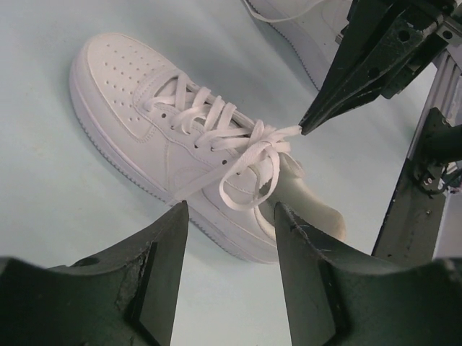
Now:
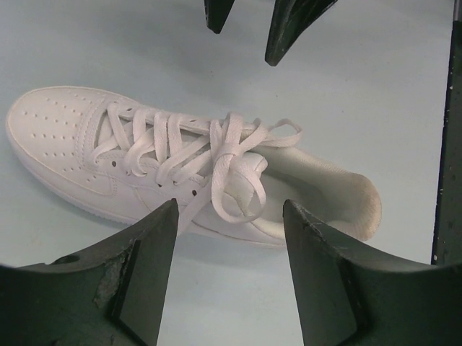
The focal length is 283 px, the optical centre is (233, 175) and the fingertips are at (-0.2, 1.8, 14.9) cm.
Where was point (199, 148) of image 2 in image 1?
[239, 134]
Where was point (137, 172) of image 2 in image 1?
[184, 129]
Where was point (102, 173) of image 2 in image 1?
[148, 118]
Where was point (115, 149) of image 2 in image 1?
[170, 105]
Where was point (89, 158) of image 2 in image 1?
[148, 101]
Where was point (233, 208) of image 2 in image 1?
[250, 185]
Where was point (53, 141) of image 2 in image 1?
[119, 76]
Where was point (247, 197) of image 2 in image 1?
[264, 180]
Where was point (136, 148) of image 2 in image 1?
[191, 112]
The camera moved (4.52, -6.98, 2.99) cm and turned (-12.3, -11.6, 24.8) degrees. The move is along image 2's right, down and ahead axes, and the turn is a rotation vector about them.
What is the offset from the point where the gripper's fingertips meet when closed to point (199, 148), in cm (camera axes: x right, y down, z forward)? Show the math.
Same point in image 1: (239, 134)
Lens distortion: small
Without the rotation = (239, 134) rotated by (12.3, 11.6, -24.8) degrees = (265, 58)
Shift in y = 58 − 148 = -90 px
Pixels from centre = 58 − 175 = -117 px
Depth = (focal length × move down − pixels from centre × move ahead) / shift = (283 × (-6.98) − (-117) × 2.99) / (-90) = (-1975.34 − (-349.83)) / (-90) = -1625.51 / (-90) = 18.1 cm
Right of the camera = (x − centre x) × depth / focal length = (199 − 233) × 18.1 / 283 = -2.2 cm
Down from the camera = (y − centre y) × depth / focal length = (148 − 175) × 18.1 / 283 = -1.7 cm
From the fingertips = (right, down, depth) − fingertips = (-2.2, -1.7, 18.1) − (-0.2, 1.8, 14.9) = (-2.0, -3.5, 3.2) cm
Would closing now pinch that exact spot? no
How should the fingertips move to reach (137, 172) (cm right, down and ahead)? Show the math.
Same point in image 1: (184, 129)
Lens distortion: small
Without the rotation = (184, 129) rotated by (12.3, 11.6, -24.8) degrees = (211, 81)
Shift in y = 81 − 172 = -91 px
Pixels from centre = 81 − 175 = -94 px
Depth = (focal length × move down − pixels from centre × move ahead) / shift = (283 × (-6.98) − (-94) × 2.99) / (-91) = (-1975.34 − (-281.06)) / (-91) = -1694.28 / (-91) = 18.6 cm
Right of the camera = (x − centre x) × depth / focal length = (137 − 233) × 18.6 / 283 = -6.3 cm
Down from the camera = (y − centre y) × depth / focal length = (172 − 175) × 18.6 / 283 = -0.2 cm
From the fingertips = (right, down, depth) − fingertips = (-6.3, -0.2, 18.6) − (-0.2, 1.8, 14.9) = (-6.1, -2.0, 3.7) cm
Would closing now pinch that exact spot? no
